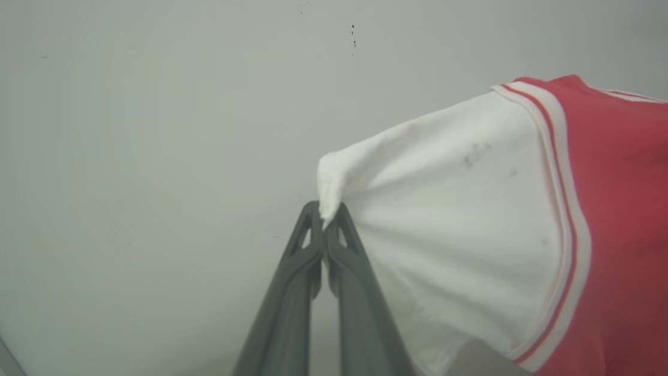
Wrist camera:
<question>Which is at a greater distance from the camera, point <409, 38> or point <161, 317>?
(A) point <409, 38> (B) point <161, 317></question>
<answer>(B)</answer>
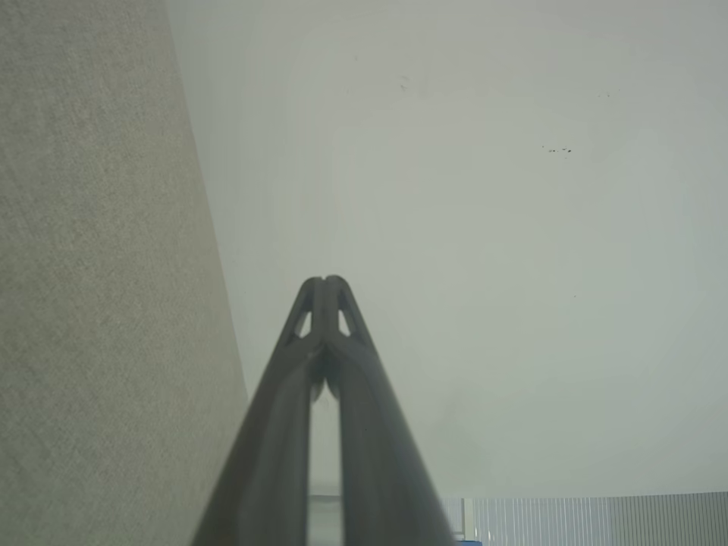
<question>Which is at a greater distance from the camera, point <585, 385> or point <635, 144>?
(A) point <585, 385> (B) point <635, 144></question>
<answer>(A)</answer>
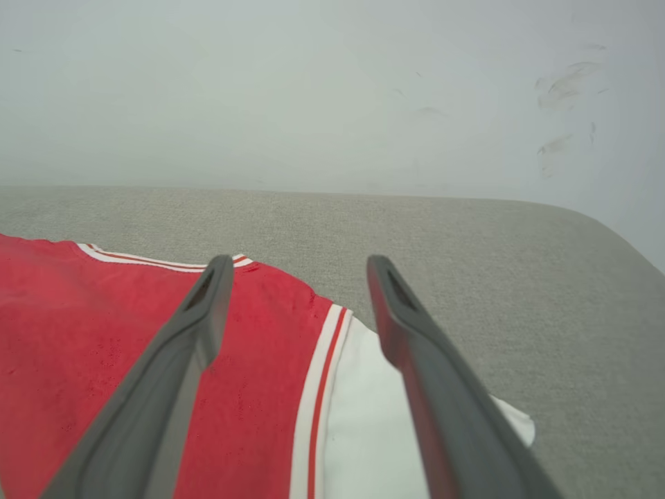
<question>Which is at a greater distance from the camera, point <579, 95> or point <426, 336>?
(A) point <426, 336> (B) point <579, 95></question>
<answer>(B)</answer>
